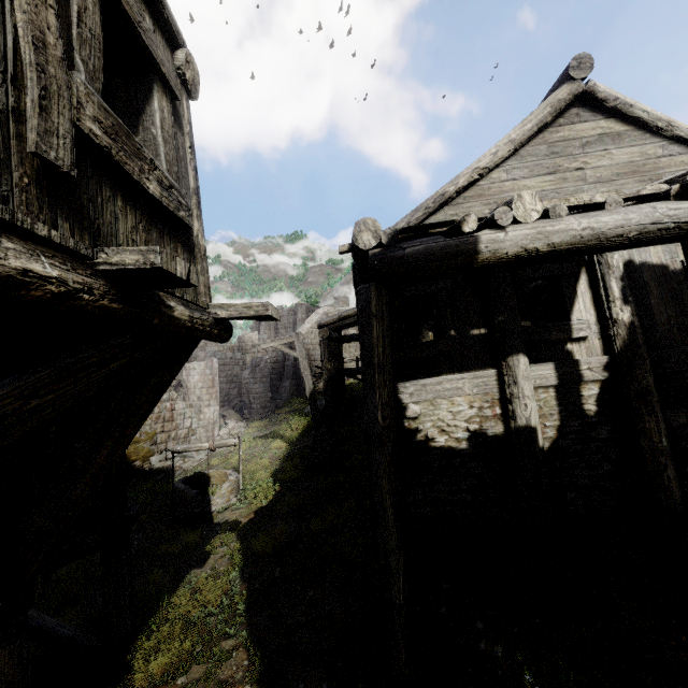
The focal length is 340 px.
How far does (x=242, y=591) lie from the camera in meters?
6.53

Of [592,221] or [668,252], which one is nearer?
[592,221]

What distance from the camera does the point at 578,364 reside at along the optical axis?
21.1 feet

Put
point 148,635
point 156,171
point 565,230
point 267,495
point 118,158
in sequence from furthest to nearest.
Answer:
point 267,495 > point 148,635 > point 565,230 > point 156,171 > point 118,158

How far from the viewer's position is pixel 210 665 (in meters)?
4.92

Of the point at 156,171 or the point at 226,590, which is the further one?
the point at 226,590

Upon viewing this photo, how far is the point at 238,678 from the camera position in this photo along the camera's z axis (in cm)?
468

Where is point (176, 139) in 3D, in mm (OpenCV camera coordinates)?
(-1586, -1943, 3264)

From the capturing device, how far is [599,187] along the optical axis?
270 inches

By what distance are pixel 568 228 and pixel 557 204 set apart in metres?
0.44

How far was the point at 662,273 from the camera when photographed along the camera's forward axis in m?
6.59

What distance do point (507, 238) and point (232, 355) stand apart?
25991 mm

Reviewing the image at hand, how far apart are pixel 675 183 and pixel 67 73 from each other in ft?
22.0

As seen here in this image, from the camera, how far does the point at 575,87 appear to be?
259 inches

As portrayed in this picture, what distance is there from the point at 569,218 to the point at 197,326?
4.88m

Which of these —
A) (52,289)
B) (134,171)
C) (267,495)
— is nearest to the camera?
(52,289)

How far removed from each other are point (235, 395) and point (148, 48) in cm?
2702

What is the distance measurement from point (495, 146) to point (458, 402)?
5.09 m

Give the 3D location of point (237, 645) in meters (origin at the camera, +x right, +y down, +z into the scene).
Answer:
(-1.64, 4.62, 5.27)

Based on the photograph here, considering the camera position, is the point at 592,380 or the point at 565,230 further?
the point at 592,380

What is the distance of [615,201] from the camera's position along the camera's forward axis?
476 cm

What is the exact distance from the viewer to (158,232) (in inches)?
108

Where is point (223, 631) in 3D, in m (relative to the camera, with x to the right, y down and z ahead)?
(-1.96, 4.66, 5.57)
